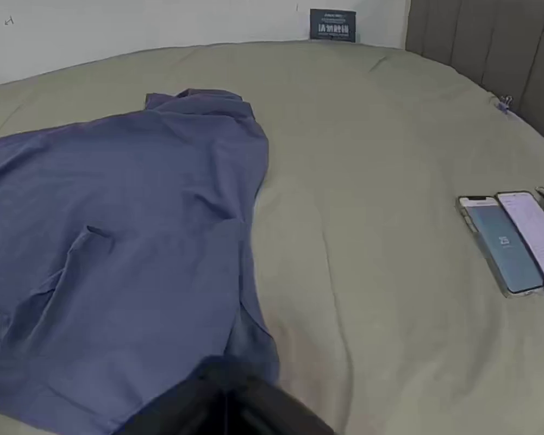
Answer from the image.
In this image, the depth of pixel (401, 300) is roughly 25 cm.
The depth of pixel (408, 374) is 20 cm.
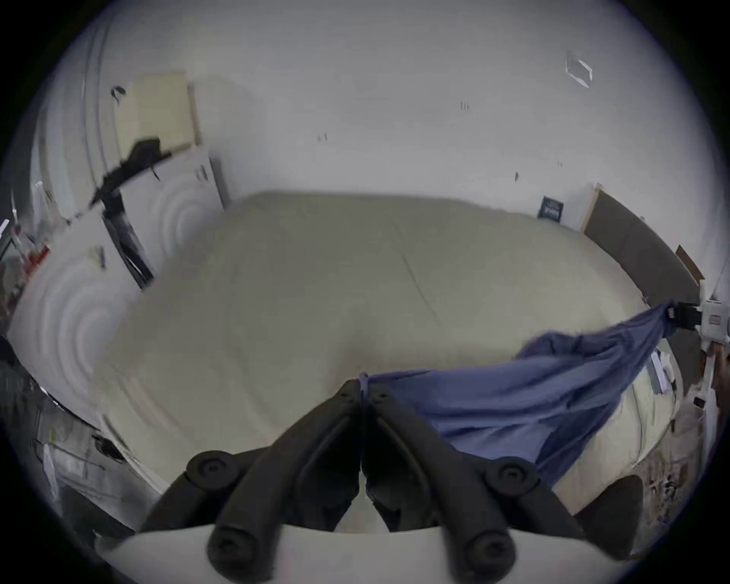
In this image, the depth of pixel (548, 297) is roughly 45 cm.
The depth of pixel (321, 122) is 77 cm.
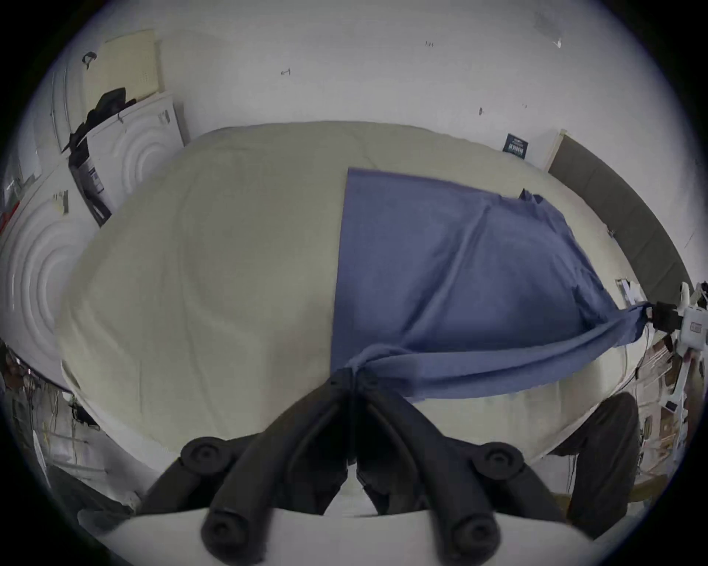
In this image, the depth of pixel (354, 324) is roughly 22 cm.
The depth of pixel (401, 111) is 77 cm.
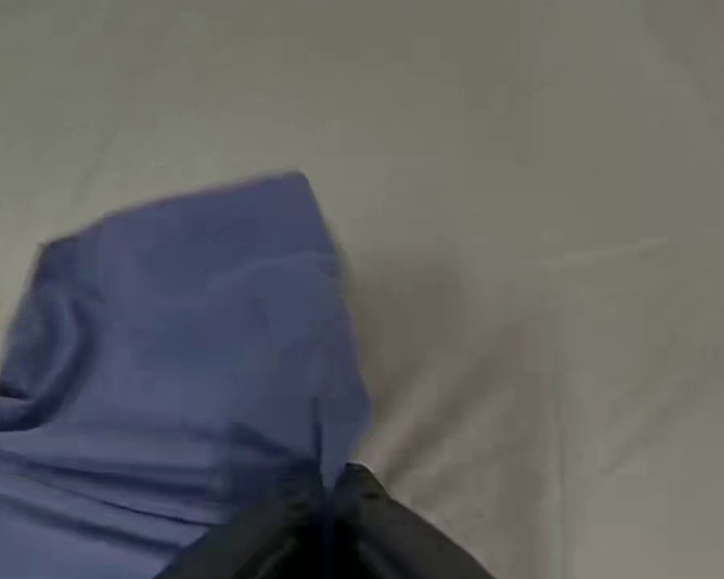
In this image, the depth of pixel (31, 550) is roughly 15 cm.
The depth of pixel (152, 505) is 16 cm.
